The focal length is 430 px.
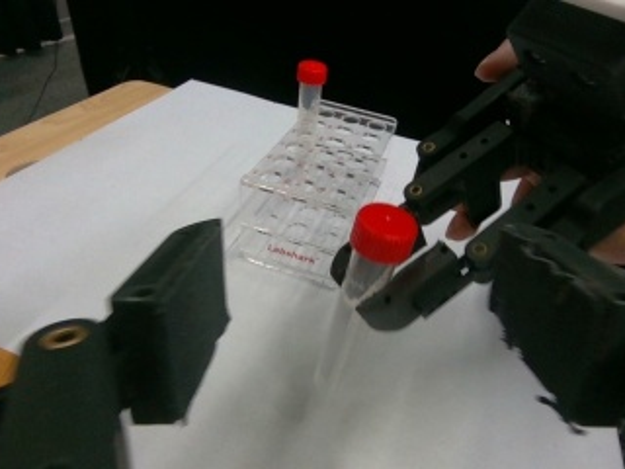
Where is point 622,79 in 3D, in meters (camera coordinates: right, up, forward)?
(0.093, 0.047, 0.125)

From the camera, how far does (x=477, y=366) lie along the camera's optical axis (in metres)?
0.277

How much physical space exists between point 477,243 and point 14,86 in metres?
2.286

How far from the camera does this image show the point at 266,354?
268mm

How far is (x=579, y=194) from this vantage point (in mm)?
147

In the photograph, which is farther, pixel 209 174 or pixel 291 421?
pixel 209 174

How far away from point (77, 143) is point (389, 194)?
32.0cm

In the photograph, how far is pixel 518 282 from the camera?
0.084 meters

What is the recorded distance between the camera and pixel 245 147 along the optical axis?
464mm

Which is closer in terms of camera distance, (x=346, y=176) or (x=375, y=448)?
(x=375, y=448)

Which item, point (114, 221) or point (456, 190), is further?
point (114, 221)

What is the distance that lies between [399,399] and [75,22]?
1.473m

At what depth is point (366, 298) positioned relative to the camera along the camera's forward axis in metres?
0.161

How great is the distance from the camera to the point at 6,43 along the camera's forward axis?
6.721ft

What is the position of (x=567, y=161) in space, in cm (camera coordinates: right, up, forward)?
(9.6, 2.8, 15.7)

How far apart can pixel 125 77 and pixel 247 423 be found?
1.482 metres

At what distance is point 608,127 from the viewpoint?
150mm

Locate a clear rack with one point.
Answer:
[317, 184]
